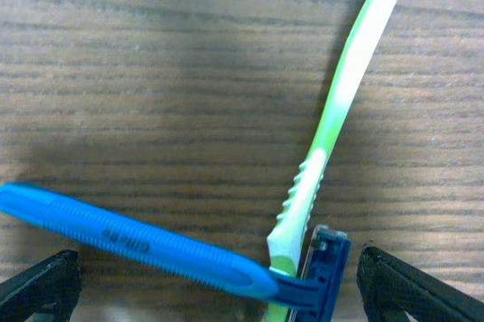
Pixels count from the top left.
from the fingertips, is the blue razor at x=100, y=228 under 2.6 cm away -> no
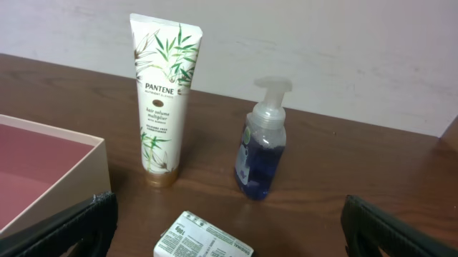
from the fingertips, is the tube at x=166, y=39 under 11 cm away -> no
